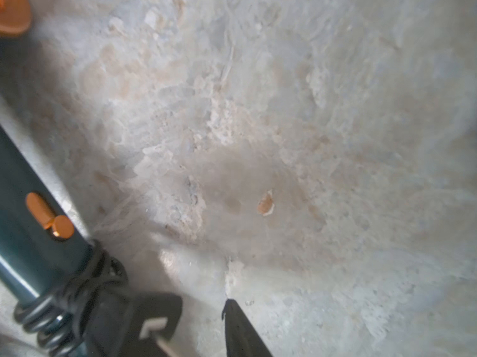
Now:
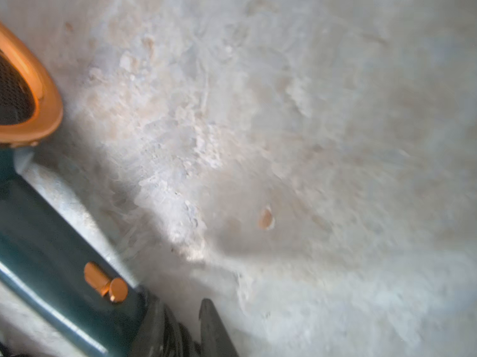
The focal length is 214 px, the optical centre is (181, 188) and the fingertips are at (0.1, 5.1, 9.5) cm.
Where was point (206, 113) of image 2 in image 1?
[225, 87]
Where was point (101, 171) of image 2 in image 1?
[103, 131]
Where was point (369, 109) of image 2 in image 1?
[376, 109]
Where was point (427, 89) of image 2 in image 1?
[426, 100]
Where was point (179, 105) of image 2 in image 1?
[199, 75]
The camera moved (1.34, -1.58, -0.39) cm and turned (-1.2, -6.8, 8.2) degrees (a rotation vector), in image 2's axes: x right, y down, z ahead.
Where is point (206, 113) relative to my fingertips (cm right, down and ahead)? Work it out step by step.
In image 1: (225, 87)
Lens distortion: small
Corrected for the turn = (225, 87) rotated by (1.2, 6.8, -8.2) degrees = (237, 71)
Parallax in y = 71 - 113 = -42 px
Pixels from centre = 71 - 188 = -117 px
Depth = (focal length * move down - pixels from centre * move ahead) / parallax = (214 * (-1.58) - (-117) * (-0.39)) / (-42) = (-338.12 - 45.63) / (-42) = -383.75 / (-42) = 9.1 cm
Right of the camera ~ 1.1 cm
Down from the camera ~ -3.0 cm
Offset = (right, down, depth) - fingertips = (1.1, -3.0, 9.1) - (0.1, 5.1, 9.5) = (1.0, -8.1, -0.4) cm
Between the fingers? no
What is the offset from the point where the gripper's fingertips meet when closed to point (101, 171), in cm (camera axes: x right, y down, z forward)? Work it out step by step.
In image 1: (103, 131)
Lens distortion: small
Corrected for the turn = (103, 131) rotated by (1.2, 6.8, -8.2) degrees = (123, 138)
Parallax in y = 138 - 171 = -33 px
Pixels from centre = 138 - 188 = -50 px
Depth = (focal length * move down - pixels from centre * move ahead) / parallax = (214 * (-1.58) - (-50) * (-0.39)) / (-33) = (-338.12 - 19.5) / (-33) = -357.62 / (-33) = 10.8 cm
Right of the camera = (x - centre x) * depth / focal length = (101 - 181) * 10.8 / 214 = -4.0 cm
Down from the camera = (y - centre y) * depth / focal length = (171 - 188) * 10.8 / 214 = -0.9 cm
Offset = (right, down, depth) - fingertips = (-4.0, -0.9, 10.8) - (0.1, 5.1, 9.5) = (-4.1, -6.0, 1.3) cm
Between the fingers? no
